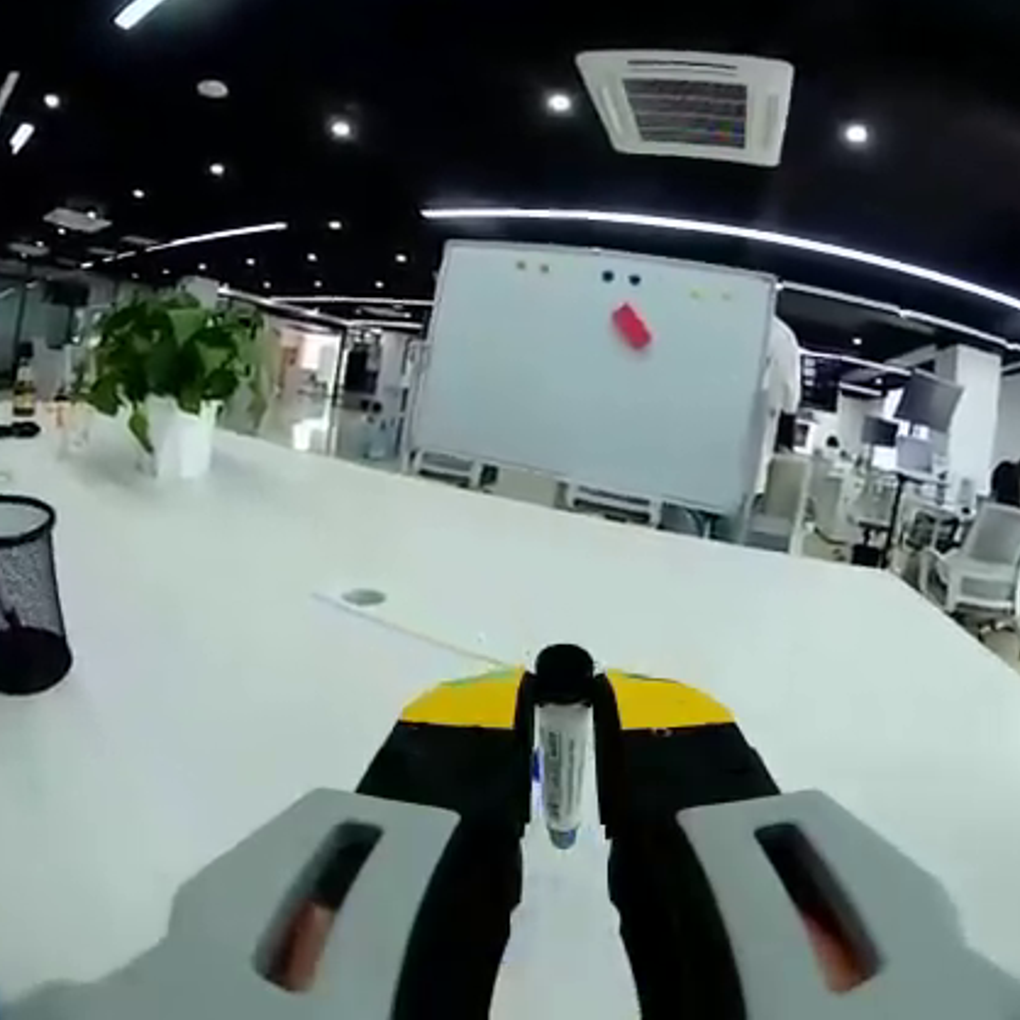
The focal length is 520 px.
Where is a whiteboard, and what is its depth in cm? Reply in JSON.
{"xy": [535, 384], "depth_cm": 131.7}
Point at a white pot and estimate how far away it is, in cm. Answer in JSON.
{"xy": [181, 435], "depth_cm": 67.7}
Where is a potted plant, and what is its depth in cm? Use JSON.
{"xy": [172, 359], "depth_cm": 59.7}
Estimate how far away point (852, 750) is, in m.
0.274
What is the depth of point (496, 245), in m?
1.340
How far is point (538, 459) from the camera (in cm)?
132.4
